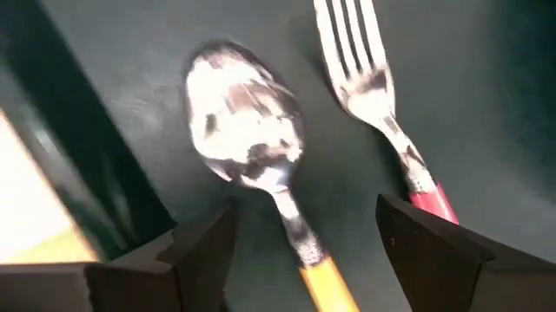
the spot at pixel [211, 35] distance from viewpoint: 0.115 m.
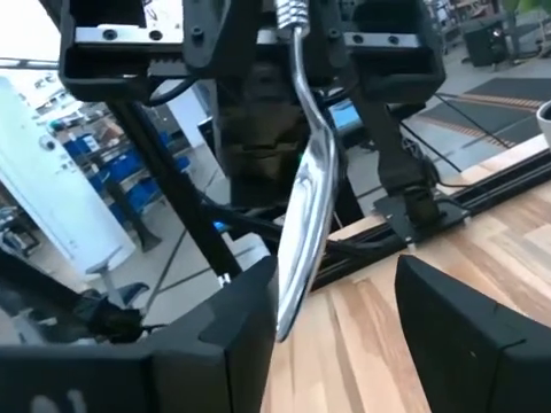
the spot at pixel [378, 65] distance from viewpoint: 0.211 m.
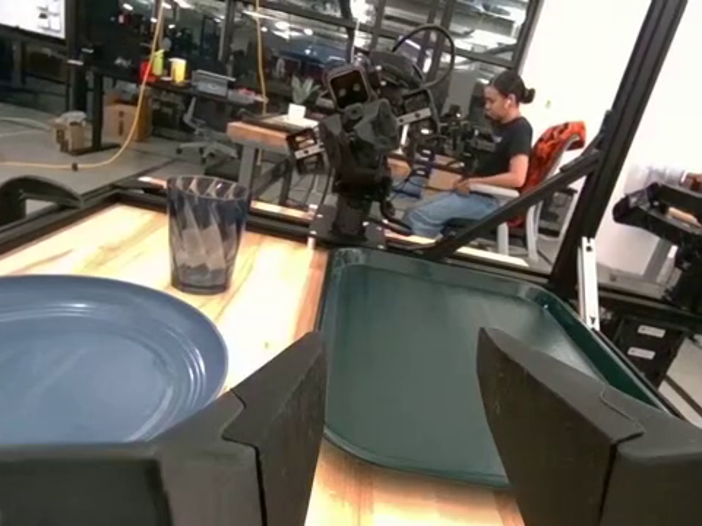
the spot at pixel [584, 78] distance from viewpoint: 3.667 m.
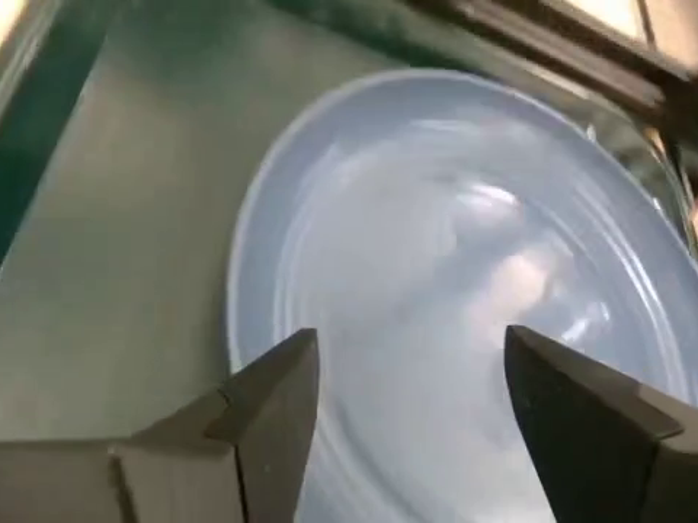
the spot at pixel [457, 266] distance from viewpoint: 0.217 m.
